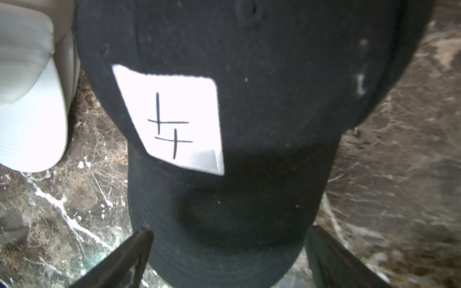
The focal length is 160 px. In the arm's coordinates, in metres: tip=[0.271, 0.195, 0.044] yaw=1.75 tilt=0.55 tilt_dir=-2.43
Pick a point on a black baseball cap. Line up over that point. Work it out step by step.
Black baseball cap: pixel (233, 88)
Spot straight below the gripper: (243, 211)
Offset right in the picture ~ 0.011 m, after correcting for the viewing angle (in raw pixels, the point is left of the landing spot)
Offset up in the picture ~ 0.069 m
Picture right, in the arm's axes = (cos(yaw), sin(yaw)) = (cos(1.75), sin(1.75)) = (-0.178, 0.984)
Picture up, in the arm's axes = (-sin(yaw), cos(yaw)) = (-0.984, -0.178)
Move = offset right * picture right + offset up * picture up = 0.011 * (-0.178, 0.984) + 0.069 * (-0.984, -0.178) = (-0.070, -0.001) m
New position = tip + move = (0.271, 0.195) + (-0.070, -0.001) = (0.201, 0.194) m
Distance to move = sqrt((-0.070)**2 + (-0.001)**2) = 0.070 m
Lined up already (within 0.02 m)? 0.070 >= 0.02, so no
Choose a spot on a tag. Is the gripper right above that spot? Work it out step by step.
Tag: pixel (172, 103)
Spot straight below the gripper: (243, 211)
Offset right in the picture ~ -0.017 m
Offset up in the picture ~ 0.066 m
Picture right, in the arm's axes = (cos(yaw), sin(yaw)) = (cos(1.75), sin(1.75)) = (-0.178, 0.984)
Picture up, in the arm's axes = (-sin(yaw), cos(yaw)) = (-0.984, -0.178)
Move = offset right * picture right + offset up * picture up = -0.017 * (-0.178, 0.984) + 0.066 * (-0.984, -0.178) = (-0.062, -0.028) m
New position = tip + move = (0.271, 0.195) + (-0.062, -0.028) = (0.209, 0.167) m
Distance to move = sqrt((-0.062)**2 + (-0.028)**2) = 0.068 m
Lined up (within 0.02 m)? 0.068 >= 0.02, so no
